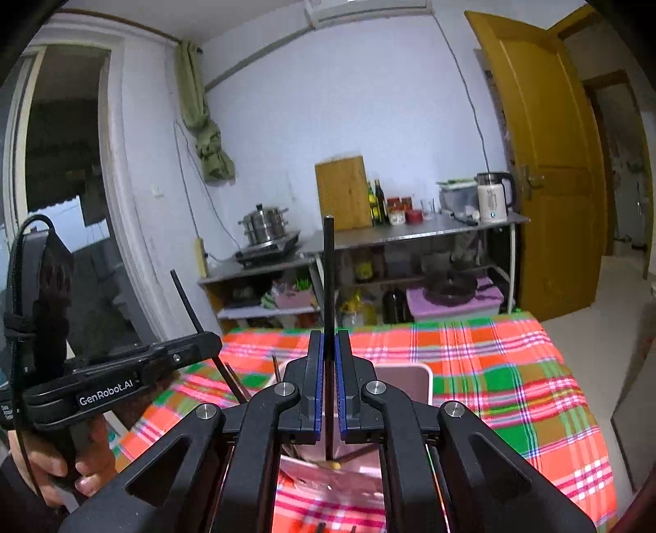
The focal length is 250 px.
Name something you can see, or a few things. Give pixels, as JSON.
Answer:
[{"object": "upright black chopstick", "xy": [329, 267]}]

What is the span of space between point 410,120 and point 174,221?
1.526m

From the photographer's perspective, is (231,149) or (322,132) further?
(231,149)

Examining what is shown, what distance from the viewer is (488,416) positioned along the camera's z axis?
0.238 metres

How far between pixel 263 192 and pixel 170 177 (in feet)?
2.131

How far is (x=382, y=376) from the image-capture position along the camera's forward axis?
216 mm

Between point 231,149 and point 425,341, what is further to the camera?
point 231,149

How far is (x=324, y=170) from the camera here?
58.44 inches

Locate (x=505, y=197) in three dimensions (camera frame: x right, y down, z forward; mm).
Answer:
(855, -371, 943)

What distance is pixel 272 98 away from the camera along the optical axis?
1370 mm

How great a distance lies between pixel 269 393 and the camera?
7.4 centimetres

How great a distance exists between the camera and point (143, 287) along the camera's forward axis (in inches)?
42.37

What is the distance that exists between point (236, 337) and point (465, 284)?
1142mm

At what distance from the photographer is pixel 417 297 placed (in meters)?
1.362

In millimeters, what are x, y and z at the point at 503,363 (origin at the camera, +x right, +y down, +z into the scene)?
(279, 138, 307)

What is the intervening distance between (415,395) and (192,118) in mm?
1811

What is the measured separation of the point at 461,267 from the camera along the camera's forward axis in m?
1.359

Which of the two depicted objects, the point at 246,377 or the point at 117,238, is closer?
the point at 246,377
